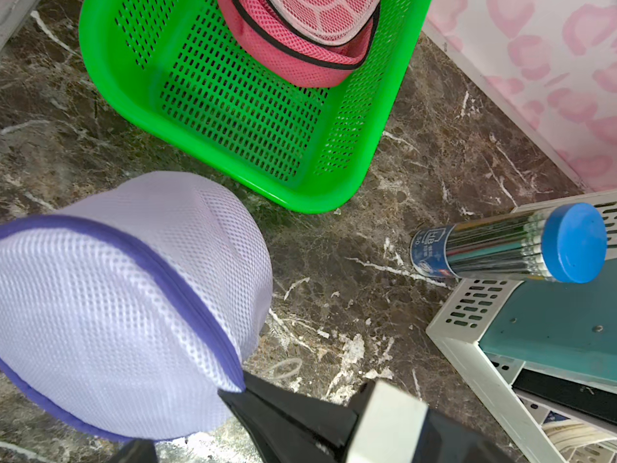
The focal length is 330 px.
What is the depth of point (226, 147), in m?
0.38
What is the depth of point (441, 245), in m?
0.41
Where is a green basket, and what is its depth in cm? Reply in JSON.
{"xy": [289, 139], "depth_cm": 40.4}
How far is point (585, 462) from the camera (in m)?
0.51
